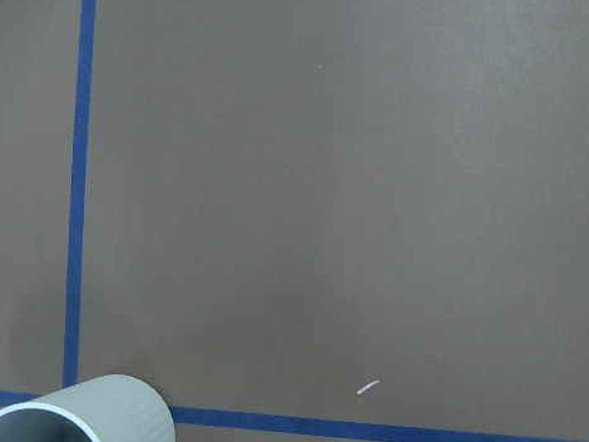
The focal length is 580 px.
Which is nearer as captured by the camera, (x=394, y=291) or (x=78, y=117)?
(x=394, y=291)

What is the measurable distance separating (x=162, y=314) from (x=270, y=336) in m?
0.070

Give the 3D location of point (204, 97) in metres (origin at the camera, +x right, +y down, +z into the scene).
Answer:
(-0.057, -0.079, 0.370)

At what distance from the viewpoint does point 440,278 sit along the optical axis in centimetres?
34.4

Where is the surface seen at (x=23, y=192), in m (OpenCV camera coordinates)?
(-0.181, -0.019, 0.380)

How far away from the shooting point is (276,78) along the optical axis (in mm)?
365

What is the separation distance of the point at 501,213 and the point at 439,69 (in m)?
0.093

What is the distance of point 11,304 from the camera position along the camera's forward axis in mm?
375

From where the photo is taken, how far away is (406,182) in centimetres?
35.1

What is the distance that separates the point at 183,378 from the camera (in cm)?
35.8

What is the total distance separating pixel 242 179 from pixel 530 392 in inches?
8.24

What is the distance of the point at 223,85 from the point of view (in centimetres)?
36.9

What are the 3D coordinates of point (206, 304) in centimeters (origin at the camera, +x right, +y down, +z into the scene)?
(-5.5, 5.3, 35.9)

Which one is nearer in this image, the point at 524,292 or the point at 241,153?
the point at 524,292

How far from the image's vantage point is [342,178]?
1.166 feet

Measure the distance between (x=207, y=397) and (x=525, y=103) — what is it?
259 millimetres

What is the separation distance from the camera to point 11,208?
14.95 inches

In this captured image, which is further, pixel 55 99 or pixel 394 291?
pixel 55 99

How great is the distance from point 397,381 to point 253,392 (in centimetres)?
8.7

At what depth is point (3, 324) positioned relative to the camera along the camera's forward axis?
374mm

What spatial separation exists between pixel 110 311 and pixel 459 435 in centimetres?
22.4
